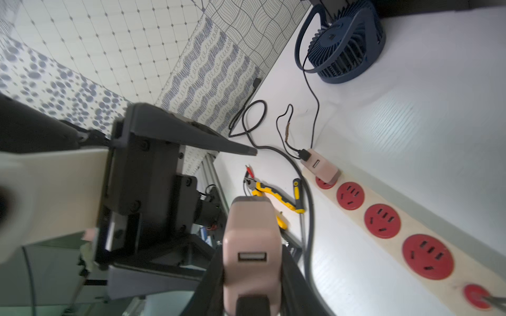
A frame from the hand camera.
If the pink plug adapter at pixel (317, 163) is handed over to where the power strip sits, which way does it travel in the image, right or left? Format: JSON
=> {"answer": "right"}
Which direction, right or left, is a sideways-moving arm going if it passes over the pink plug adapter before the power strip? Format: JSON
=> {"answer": "right"}
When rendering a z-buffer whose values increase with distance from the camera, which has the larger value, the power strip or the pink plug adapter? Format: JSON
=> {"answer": "the pink plug adapter"}
